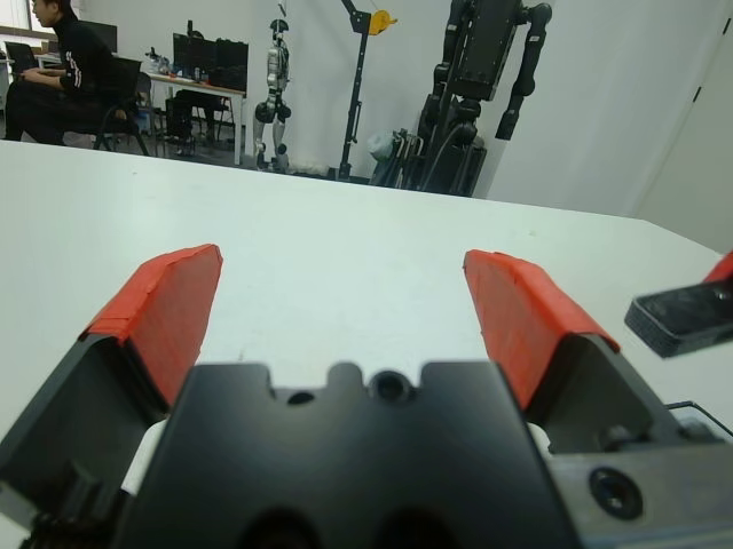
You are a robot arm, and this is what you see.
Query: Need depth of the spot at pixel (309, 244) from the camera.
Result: 15.1 inches.
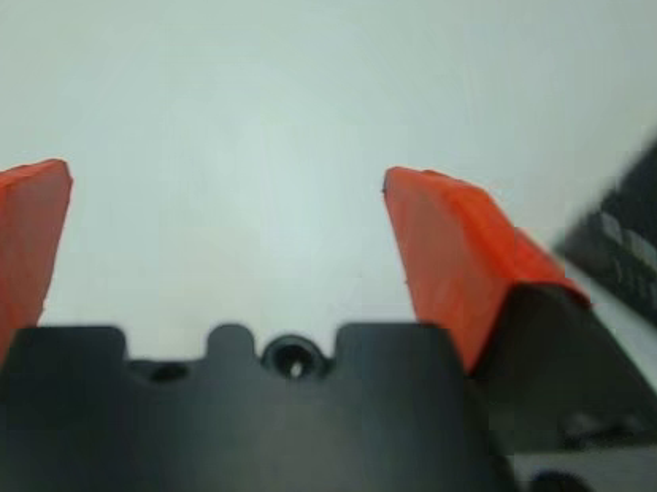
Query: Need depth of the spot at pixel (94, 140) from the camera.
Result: 8.0 inches.
